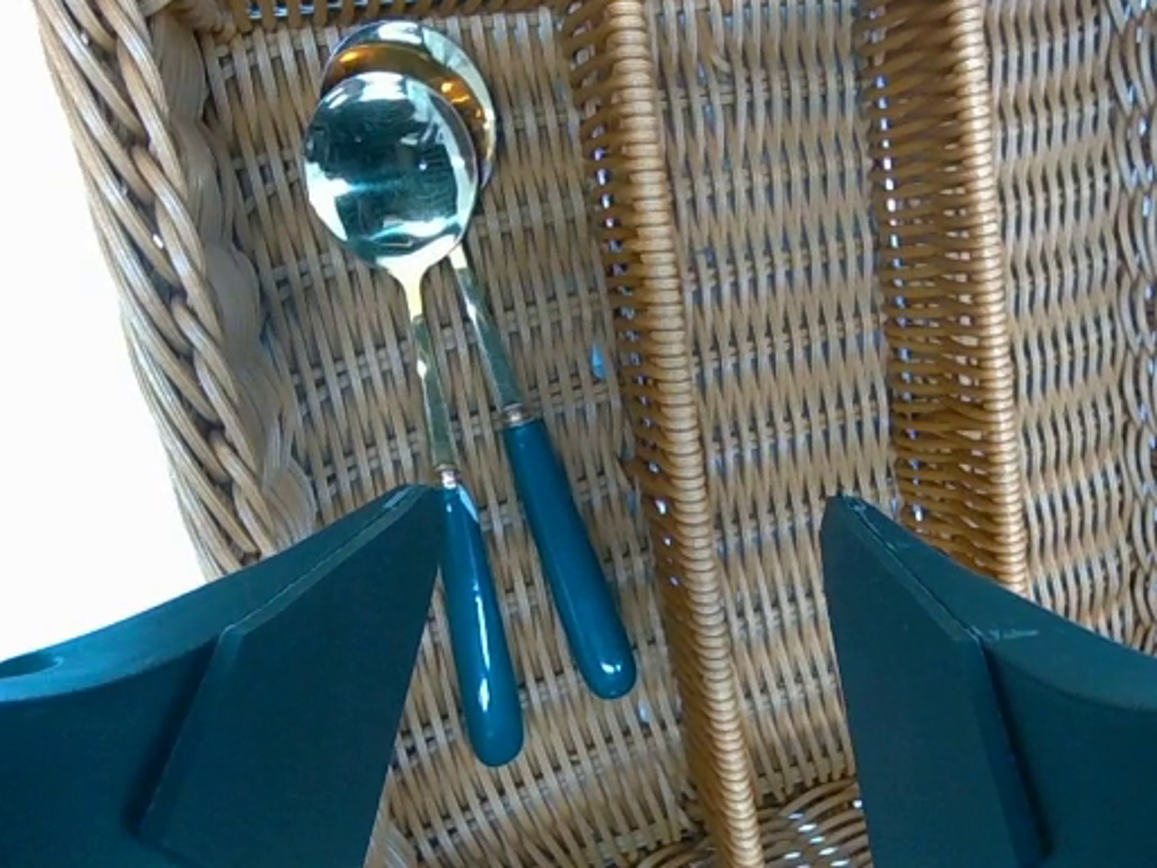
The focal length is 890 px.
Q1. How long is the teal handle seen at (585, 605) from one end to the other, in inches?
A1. 3.1

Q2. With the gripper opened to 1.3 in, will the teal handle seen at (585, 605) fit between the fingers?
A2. Yes.

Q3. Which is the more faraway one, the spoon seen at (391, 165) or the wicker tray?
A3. wicker tray

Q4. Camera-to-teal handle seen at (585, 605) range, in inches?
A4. 9.4

